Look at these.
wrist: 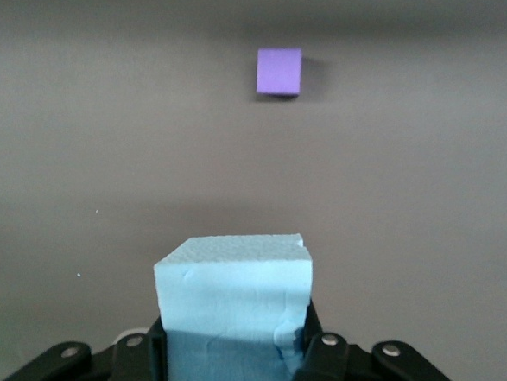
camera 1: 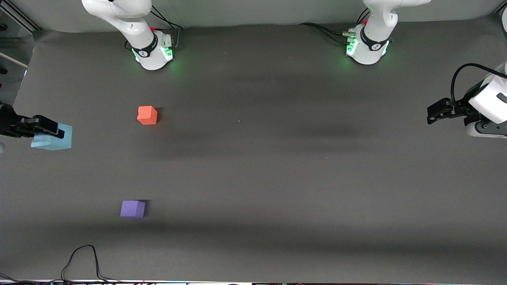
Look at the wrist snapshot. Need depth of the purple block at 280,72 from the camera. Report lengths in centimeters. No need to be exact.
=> 49 centimetres.
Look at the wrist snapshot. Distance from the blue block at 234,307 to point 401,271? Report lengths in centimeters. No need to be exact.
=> 54 centimetres.
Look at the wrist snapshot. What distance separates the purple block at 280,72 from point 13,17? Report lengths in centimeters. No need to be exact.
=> 49 centimetres.
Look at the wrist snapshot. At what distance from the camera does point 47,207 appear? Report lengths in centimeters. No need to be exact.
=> 67 centimetres.
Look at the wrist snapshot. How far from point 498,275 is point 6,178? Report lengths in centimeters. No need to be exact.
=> 93 centimetres.
